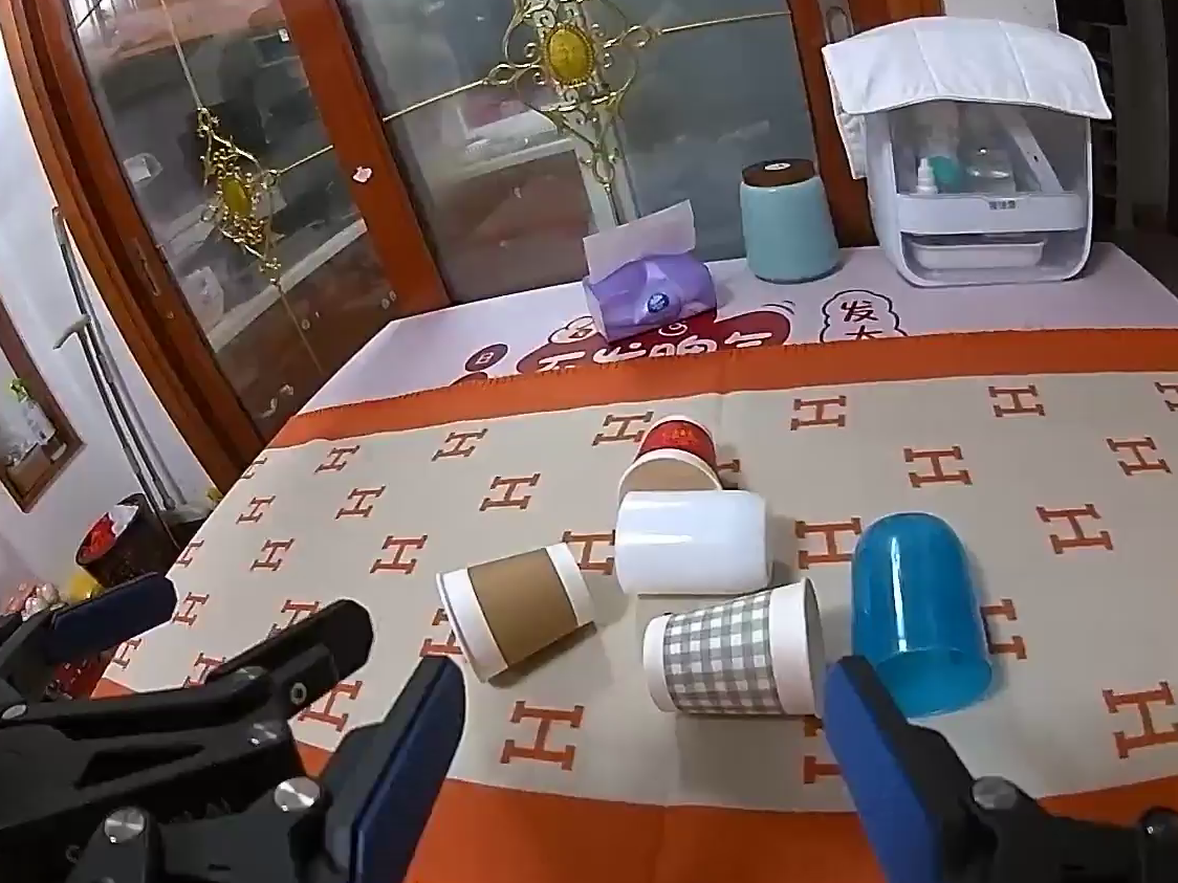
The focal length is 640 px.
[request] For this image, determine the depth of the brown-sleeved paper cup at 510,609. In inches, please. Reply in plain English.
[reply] The brown-sleeved paper cup at 510,609 lies at roughly 14.4 inches from the camera.
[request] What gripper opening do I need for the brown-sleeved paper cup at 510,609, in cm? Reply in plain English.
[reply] From the image, the width of the brown-sleeved paper cup at 510,609 is estimated at 8.2 centimetres.
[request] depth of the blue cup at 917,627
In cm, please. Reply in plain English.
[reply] The camera sees the blue cup at 917,627 at a depth of 27.7 centimetres.
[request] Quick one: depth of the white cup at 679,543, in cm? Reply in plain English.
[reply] The white cup at 679,543 lies at roughly 37.7 centimetres from the camera.
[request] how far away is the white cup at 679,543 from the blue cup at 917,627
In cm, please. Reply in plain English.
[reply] The actual distance between the blue cup at 917,627 and the white cup at 679,543 is close to 15.0 centimetres.
